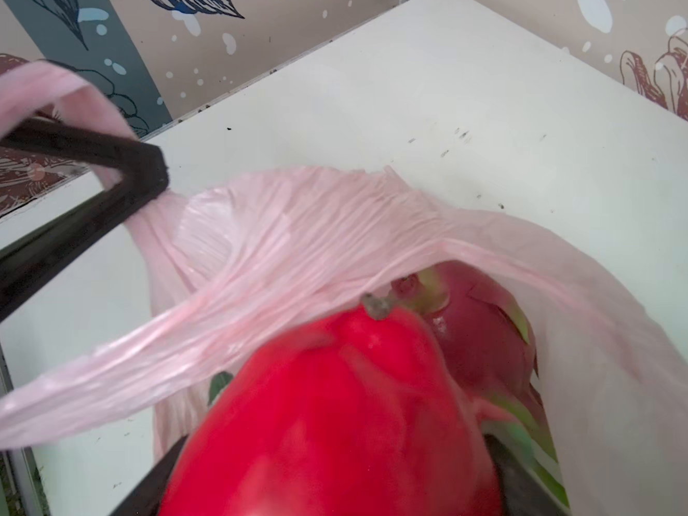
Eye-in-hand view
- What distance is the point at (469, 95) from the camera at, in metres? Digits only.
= 0.442
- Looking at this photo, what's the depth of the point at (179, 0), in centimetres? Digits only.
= 40.6
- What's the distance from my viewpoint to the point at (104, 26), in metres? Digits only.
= 0.375
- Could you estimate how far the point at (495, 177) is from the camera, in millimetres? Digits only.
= 382
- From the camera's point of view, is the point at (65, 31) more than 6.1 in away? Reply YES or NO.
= YES.
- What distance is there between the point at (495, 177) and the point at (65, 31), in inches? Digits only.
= 18.8
